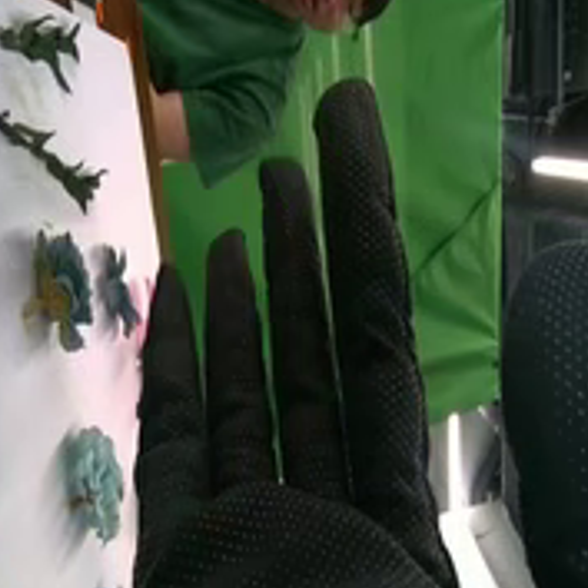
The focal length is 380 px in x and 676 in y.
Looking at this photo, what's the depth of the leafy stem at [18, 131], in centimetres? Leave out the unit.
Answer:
21.4
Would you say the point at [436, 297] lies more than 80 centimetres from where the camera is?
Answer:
Yes
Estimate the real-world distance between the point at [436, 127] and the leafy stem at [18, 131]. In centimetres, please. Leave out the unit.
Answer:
141.3
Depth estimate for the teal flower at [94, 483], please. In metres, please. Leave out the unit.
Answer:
0.220
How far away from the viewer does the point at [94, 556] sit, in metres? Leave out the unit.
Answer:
0.245
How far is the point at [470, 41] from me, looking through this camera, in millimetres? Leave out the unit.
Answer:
1390
